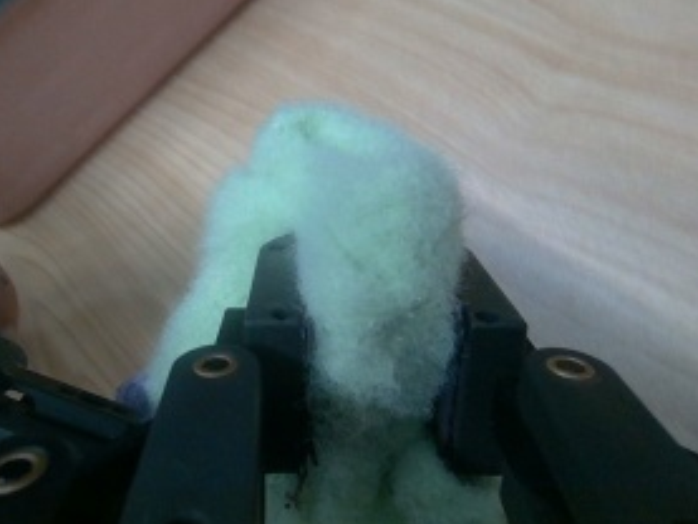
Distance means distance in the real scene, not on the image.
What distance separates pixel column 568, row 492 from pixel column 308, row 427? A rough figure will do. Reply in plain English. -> roughly 38 mm
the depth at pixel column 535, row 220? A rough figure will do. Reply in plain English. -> 167 mm from the camera.
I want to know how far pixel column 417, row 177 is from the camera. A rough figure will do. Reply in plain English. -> Approximately 80 mm.
